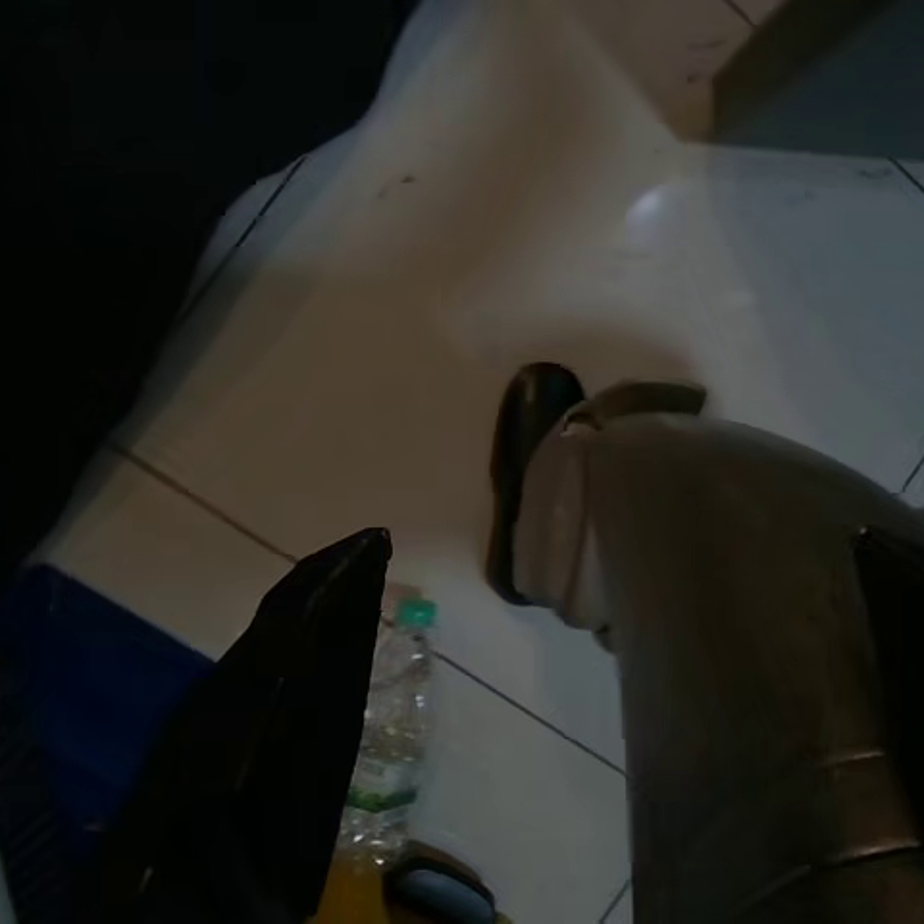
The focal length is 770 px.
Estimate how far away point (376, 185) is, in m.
0.567
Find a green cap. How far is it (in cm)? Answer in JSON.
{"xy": [416, 615], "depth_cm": 59.0}
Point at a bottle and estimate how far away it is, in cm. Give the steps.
Location: (374, 836)
Edges: (367, 865), (420, 600)
Apparent size = √((420 − 367)² + (865 − 600)²) = 270 px
True size ≈ 19.9 cm
Depth = focal length × true size ÷ apparent size = 770 × 19.9 ÷ 270 = 56.8 cm
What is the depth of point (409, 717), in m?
0.587
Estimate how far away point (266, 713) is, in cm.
7.1
